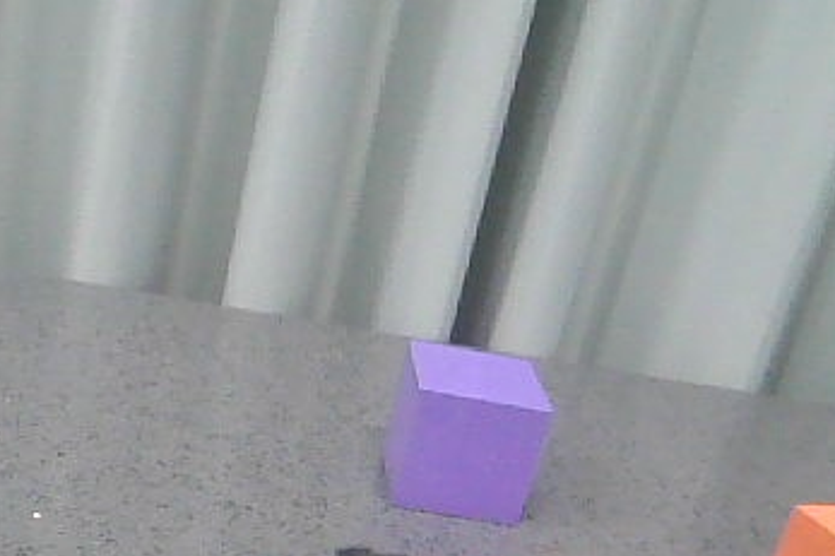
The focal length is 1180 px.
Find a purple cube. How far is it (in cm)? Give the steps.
Position in the image: (475, 410)
Edge pixels: (452, 514), (484, 353)
Size in the image = √((484 − 452)² + (514 − 353)²) = 164 px
Actual size ≈ 7.7 cm
Depth = focal length × actual size / size in the image = 1180 × 7.7 / 164 = 55.4 cm
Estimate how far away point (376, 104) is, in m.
0.72
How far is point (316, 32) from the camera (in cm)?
67.4
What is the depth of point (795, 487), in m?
0.64
